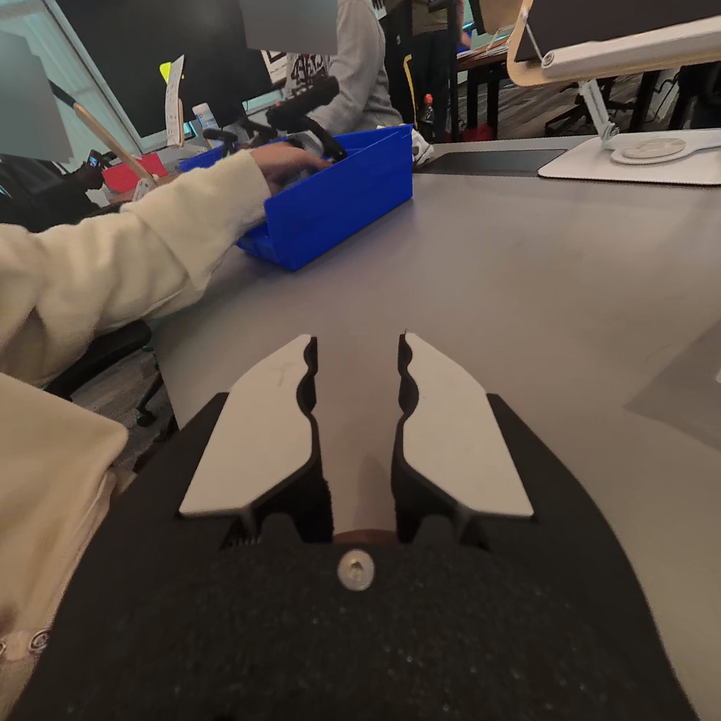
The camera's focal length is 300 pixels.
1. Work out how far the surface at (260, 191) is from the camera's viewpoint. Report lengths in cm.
Roughly 40.3 centimeters.
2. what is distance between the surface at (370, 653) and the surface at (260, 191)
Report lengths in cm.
Roughly 46.9 centimeters.
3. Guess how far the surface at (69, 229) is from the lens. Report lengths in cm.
Roughly 33.3 centimeters.
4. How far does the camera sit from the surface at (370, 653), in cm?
Roughly 4.1 centimeters.
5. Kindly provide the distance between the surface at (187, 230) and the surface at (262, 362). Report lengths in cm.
Roughly 36.1 centimeters.
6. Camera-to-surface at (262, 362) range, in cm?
Roughly 10.6 centimeters.
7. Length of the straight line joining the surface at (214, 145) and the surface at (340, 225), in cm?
Roughly 178.1 centimeters.
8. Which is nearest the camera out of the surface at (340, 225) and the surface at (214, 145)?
The surface at (340, 225).
